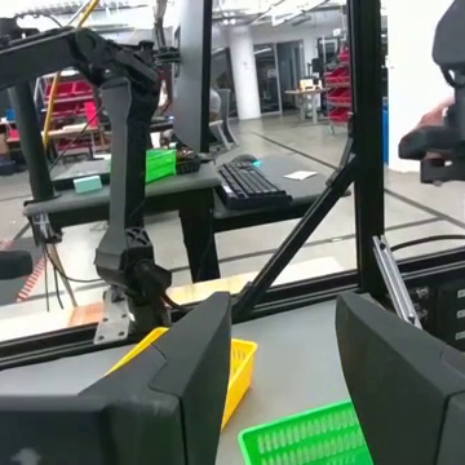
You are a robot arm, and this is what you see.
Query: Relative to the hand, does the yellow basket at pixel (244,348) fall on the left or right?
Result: Left.
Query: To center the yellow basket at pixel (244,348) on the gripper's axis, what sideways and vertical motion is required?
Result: Left: 1.4 centimetres; down: 25.1 centimetres.
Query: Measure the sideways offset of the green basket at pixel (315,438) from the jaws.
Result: Right: 5.5 centimetres.
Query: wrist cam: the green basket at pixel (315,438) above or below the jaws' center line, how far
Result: Down: 26.1 centimetres.
